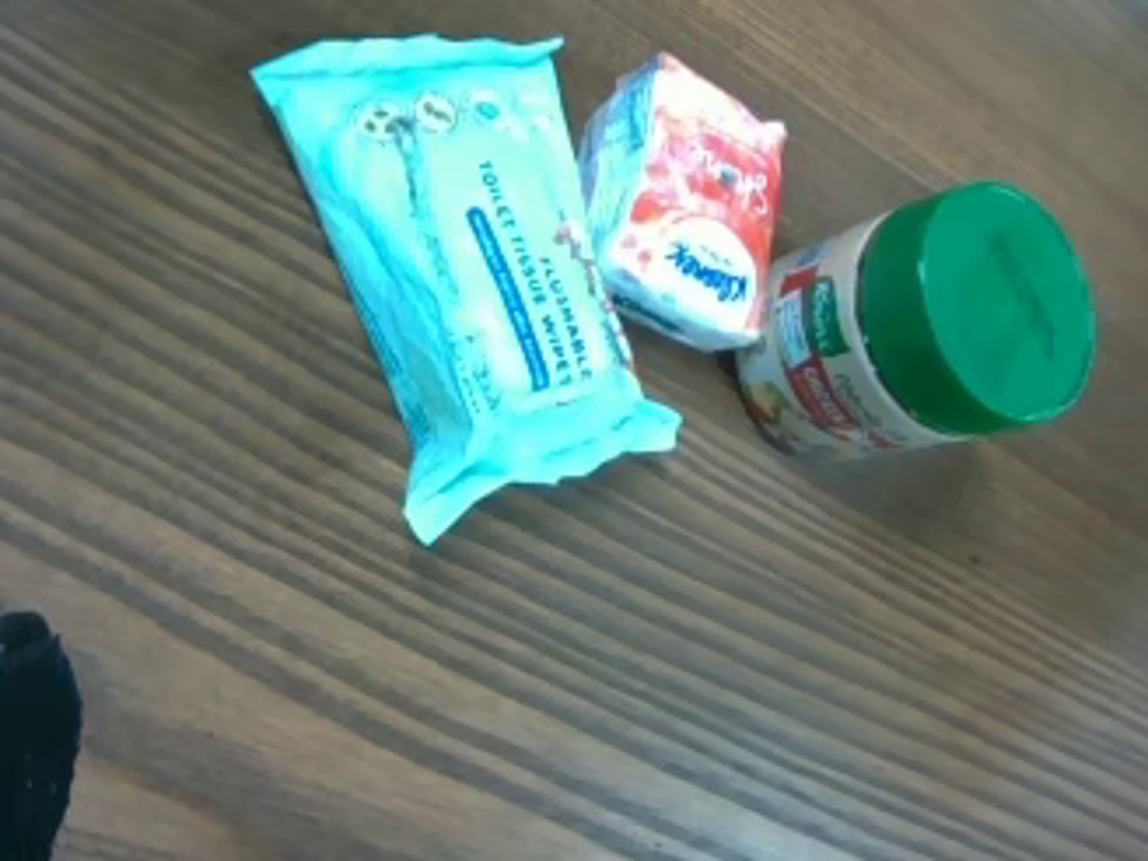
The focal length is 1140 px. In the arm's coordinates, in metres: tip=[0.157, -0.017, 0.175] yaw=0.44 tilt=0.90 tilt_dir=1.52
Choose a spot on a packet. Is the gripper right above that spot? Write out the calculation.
Packet: pixel (680, 152)
Where the gripper would land: (209, 643)
Error right in the picture ≈ 0.103 m
Error up in the picture ≈ 0.132 m
Picture right, in the arm's axes = (cos(yaw), sin(yaw)) = (cos(0.44), sin(0.44)) = (0.905, 0.426)
Picture up, in the arm's axes = (-sin(yaw), cos(yaw)) = (-0.426, 0.905)
Move = error right · picture right + error up · picture up = 0.103 · (0.905, 0.426) + 0.132 · (-0.426, 0.905) = (0.037, 0.163) m
New position = tip + move = (0.157, -0.017) + (0.037, 0.163) = (0.194, 0.146) m
Distance to move = √(0.037² + 0.163²) = 0.167 m
Lined up (within 0.02 m)? 0.167 ≥ 0.02, so no
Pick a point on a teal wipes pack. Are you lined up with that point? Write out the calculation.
Teal wipes pack: pixel (425, 124)
Where the gripper would land: (209, 643)
Error right in the picture ≈ 0.031 m
Error up in the picture ≈ 0.125 m
Picture right, in the arm's axes = (cos(yaw), sin(yaw)) = (cos(0.44), sin(0.44)) = (0.905, 0.426)
Picture up, in the arm's axes = (-sin(yaw), cos(yaw)) = (-0.426, 0.905)
Move = error right · picture right + error up · picture up = 0.031 · (0.905, 0.426) + 0.125 · (-0.426, 0.905) = (-0.025, 0.126) m
New position = tip + move = (0.157, -0.017) + (-0.025, 0.126) = (0.132, 0.109) m
Distance to move = √((-0.025)² + 0.126²) = 0.128 m
Lined up (within 0.02 m)? 0.128 ≥ 0.02, so no
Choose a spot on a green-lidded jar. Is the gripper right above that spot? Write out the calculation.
Green-lidded jar: pixel (922, 351)
Where the gripper would land: (209, 643)
Error right in the picture ≈ 0.148 m
Error up in the picture ≈ 0.072 m
Picture right, in the arm's axes = (cos(yaw), sin(yaw)) = (cos(0.44), sin(0.44)) = (0.905, 0.426)
Picture up, in the arm's axes = (-sin(yaw), cos(yaw)) = (-0.426, 0.905)
Move = error right · picture right + error up · picture up = 0.148 · (0.905, 0.426) + 0.072 · (-0.426, 0.905) = (0.103, 0.128) m
New position = tip + move = (0.157, -0.017) + (0.103, 0.128) = (0.260, 0.111) m
Distance to move = √(0.103² + 0.128²) = 0.164 m
Lined up (within 0.02 m)? 0.164 ≥ 0.02, so no
